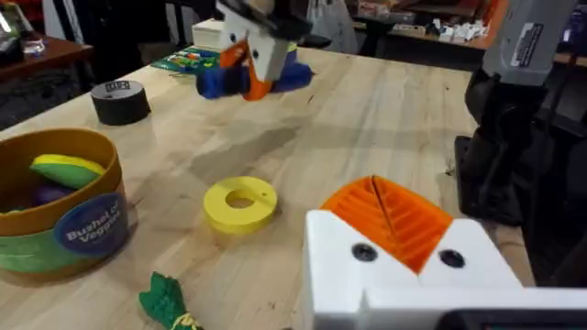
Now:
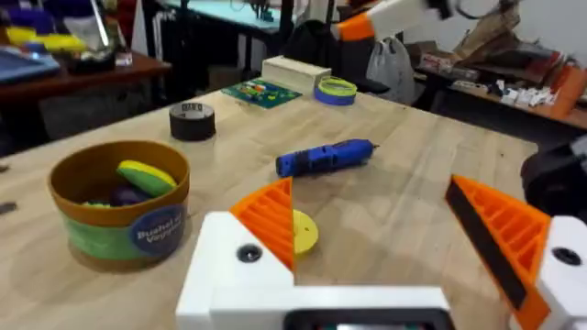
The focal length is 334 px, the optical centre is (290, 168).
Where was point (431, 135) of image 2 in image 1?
[377, 79]
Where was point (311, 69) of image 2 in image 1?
hidden
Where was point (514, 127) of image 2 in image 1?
[454, 64]
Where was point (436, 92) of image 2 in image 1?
[377, 39]
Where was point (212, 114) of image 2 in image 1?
[141, 90]
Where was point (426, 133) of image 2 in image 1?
[373, 78]
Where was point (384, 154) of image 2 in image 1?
[334, 105]
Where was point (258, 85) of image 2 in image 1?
[191, 54]
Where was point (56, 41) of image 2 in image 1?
out of view
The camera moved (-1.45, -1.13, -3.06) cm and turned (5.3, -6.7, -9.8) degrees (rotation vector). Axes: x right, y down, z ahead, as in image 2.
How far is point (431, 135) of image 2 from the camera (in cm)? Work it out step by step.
Match in image 1: (377, 79)
Lens distortion: small
With the camera's turn undone = (377, 79) rotated by (-5.3, 6.7, 9.8) degrees = (430, 128)
Disparity in y = 128 − 135 = -7 px, too small to triangulate
Depth by eye ≈ 80.8 cm
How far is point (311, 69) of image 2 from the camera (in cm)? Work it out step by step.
Match in image 1: hidden, so can't triangulate
Depth by eye ≈ 99.9 cm
